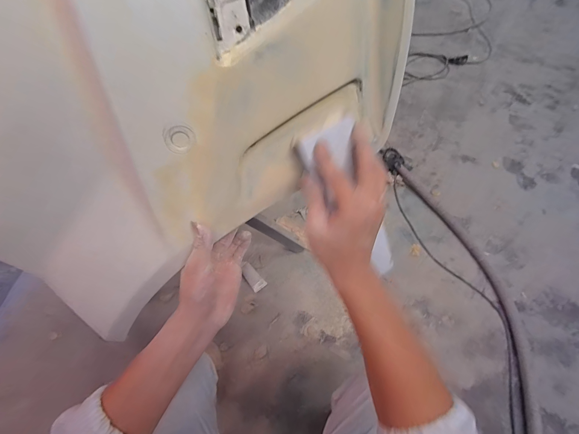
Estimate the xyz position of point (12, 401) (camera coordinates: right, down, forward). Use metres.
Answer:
(-0.809, 0.538, 0.830)

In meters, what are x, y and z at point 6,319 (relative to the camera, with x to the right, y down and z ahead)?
(-0.947, 0.343, 0.953)

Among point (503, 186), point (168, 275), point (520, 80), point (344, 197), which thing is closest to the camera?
point (344, 197)

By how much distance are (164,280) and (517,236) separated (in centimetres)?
126.2

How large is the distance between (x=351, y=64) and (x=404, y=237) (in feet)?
3.036

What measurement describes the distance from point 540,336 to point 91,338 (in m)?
1.423

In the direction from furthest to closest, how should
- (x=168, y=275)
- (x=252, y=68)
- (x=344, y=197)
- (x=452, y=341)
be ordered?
(x=452, y=341) → (x=168, y=275) → (x=344, y=197) → (x=252, y=68)

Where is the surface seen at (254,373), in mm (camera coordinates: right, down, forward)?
(-105, 472, 859)

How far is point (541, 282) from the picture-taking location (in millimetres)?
974

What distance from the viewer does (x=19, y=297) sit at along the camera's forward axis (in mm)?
983

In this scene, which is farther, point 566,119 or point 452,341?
point 566,119

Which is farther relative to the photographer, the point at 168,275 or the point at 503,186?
the point at 503,186

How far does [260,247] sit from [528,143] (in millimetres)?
1356

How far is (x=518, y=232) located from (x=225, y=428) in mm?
1221

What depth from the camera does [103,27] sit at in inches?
8.20

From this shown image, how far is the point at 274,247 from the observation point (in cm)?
106.1

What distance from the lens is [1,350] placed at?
90.2 cm

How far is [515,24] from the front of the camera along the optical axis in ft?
6.668

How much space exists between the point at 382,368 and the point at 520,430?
0.798 metres

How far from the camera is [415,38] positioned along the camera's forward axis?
193.6cm

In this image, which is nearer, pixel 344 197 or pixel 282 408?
pixel 344 197

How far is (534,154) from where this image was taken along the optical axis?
1.308 metres

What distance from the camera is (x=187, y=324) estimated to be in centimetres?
33.5
